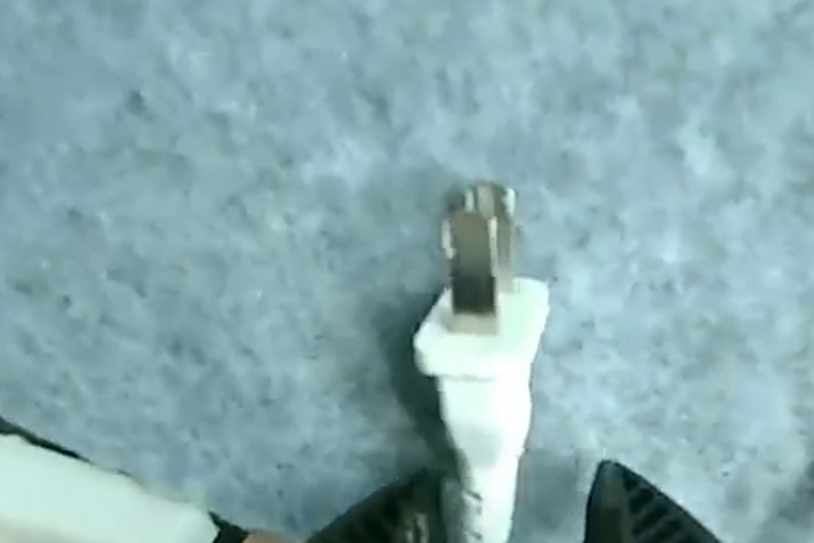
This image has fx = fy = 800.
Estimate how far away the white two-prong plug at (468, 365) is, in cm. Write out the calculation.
Physical size ≈ 1.5 cm
Edge pixels: (417, 357), (529, 376)
Size in pixels = √((529 - 417)² + (376 - 357)²) = 114 px
Depth = focal length · physical size / size in pixels = 800 · 1.5 / 114 = 10.5 cm
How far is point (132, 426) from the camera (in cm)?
13.1
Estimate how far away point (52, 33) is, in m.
0.104
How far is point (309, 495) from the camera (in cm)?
13.5
